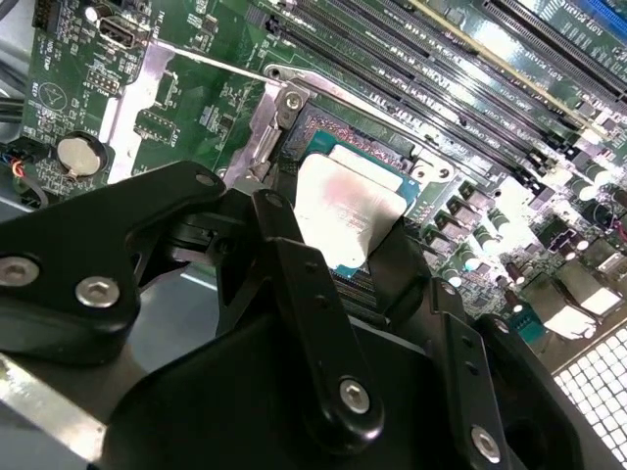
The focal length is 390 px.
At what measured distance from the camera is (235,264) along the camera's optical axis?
0.108 m

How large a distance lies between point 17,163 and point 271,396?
0.583 ft

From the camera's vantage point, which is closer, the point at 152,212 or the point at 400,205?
the point at 152,212

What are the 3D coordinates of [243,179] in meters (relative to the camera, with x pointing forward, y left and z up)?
(0.125, 0.022, 0.017)

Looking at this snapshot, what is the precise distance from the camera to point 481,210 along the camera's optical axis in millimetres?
202

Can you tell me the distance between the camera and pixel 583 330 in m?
0.209

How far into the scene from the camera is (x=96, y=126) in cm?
18.4

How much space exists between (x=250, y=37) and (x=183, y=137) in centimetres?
5.6

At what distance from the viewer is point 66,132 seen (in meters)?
0.186

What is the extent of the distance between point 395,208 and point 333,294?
7.5cm

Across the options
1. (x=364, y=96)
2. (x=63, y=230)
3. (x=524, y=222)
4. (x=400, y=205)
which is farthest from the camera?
(x=524, y=222)

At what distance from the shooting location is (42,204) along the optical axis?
19.0 cm

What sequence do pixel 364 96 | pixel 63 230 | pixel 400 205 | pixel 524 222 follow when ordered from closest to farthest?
pixel 63 230
pixel 400 205
pixel 364 96
pixel 524 222

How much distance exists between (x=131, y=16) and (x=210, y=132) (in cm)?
5.6

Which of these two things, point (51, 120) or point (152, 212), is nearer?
point (152, 212)

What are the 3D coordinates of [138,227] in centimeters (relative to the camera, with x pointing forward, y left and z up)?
(7.8, 3.5, 0.1)

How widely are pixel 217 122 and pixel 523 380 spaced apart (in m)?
0.157

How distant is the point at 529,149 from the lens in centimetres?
18.2

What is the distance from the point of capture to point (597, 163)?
18.9 cm

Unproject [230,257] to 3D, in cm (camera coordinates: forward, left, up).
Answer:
(10.8, 2.3, -0.7)

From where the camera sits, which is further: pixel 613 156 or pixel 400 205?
pixel 613 156

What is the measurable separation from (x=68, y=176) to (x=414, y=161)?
6.88 inches

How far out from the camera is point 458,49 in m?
0.161
